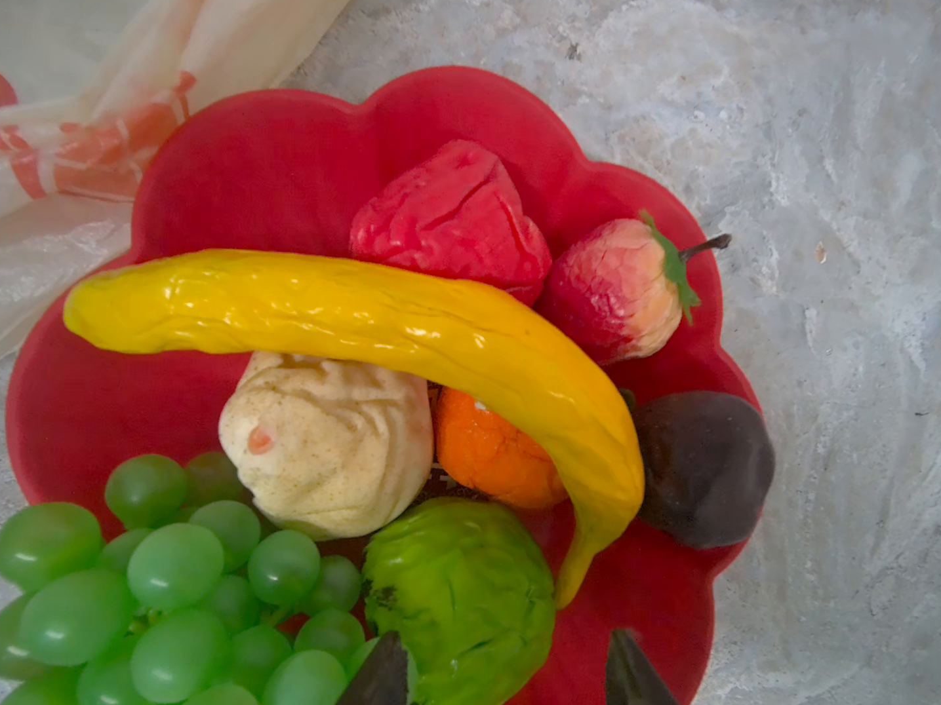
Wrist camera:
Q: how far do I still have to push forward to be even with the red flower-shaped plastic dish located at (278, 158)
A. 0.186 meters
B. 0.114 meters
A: B
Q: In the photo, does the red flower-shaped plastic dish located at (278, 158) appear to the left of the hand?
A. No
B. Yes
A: B
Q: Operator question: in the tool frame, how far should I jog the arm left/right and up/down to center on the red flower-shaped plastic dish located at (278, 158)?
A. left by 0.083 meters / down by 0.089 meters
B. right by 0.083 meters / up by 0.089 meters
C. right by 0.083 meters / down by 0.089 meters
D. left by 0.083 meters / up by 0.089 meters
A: D
